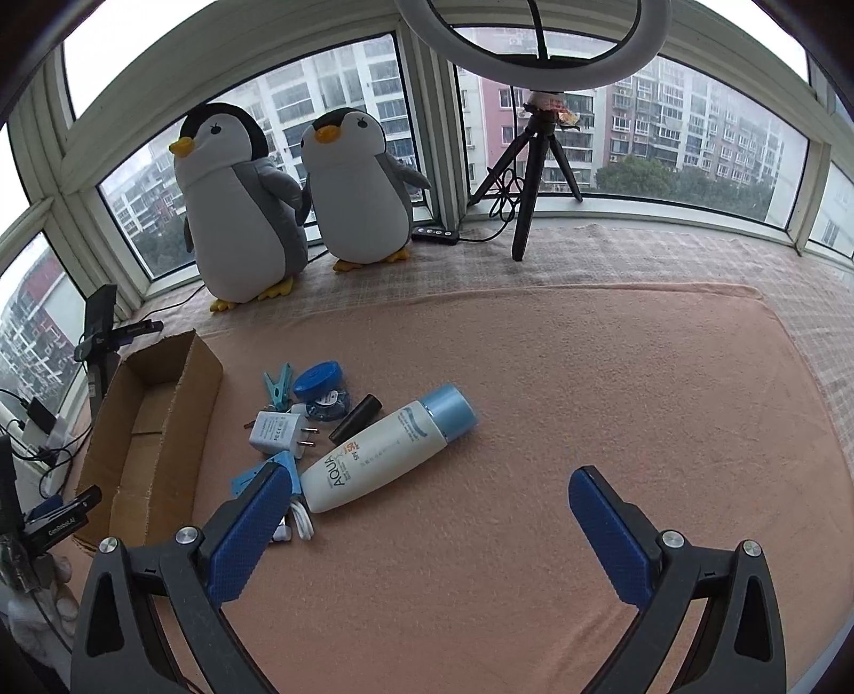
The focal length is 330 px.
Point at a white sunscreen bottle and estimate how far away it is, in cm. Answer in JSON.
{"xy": [395, 444], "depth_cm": 22.7}
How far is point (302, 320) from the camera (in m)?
0.368
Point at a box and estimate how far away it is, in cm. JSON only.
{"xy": [167, 374], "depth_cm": 32.9}
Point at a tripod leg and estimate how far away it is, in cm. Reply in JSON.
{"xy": [538, 146], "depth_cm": 31.0}
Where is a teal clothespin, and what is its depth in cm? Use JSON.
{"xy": [280, 391], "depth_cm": 29.0}
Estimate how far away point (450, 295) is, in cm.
35.4
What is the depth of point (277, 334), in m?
0.360
